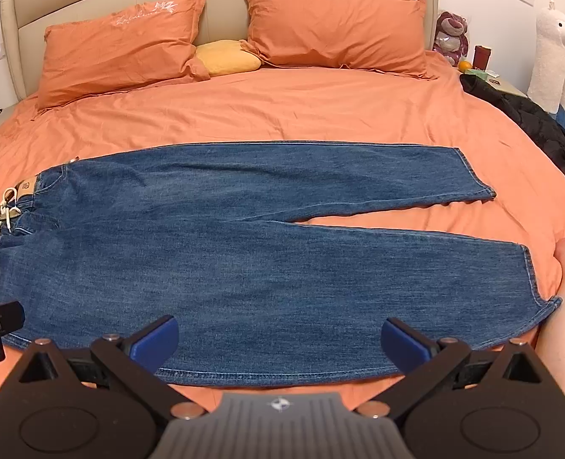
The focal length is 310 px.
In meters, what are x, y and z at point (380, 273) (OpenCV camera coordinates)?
(0.120, 0.053, 0.366)

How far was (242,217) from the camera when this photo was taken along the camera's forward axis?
43.5cm

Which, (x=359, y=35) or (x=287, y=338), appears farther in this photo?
(x=359, y=35)

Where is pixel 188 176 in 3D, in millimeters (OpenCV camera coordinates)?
(-156, -89, 502)

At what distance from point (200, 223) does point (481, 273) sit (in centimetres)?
39.6

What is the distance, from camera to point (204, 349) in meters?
0.30

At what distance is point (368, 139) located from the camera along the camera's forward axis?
1.998 ft

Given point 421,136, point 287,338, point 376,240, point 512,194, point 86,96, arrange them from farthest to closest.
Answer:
1. point 86,96
2. point 421,136
3. point 512,194
4. point 376,240
5. point 287,338

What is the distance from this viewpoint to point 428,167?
1.787 feet

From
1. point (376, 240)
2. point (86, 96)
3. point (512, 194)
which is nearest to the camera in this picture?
point (376, 240)

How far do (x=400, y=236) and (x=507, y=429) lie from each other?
1.250 ft

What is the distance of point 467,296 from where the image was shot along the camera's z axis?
340mm

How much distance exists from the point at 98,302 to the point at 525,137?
1114mm

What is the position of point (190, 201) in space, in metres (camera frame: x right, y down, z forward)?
(-0.139, -0.043, 0.456)

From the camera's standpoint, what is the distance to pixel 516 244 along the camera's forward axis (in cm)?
39.5

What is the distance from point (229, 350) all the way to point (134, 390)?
259 mm

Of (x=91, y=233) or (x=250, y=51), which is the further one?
(x=250, y=51)

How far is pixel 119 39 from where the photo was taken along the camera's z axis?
33.56 inches

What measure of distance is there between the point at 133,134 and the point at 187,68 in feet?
1.43

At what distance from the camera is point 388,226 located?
0.43 metres

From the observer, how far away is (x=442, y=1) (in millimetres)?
1129

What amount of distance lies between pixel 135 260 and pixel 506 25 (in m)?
2.05
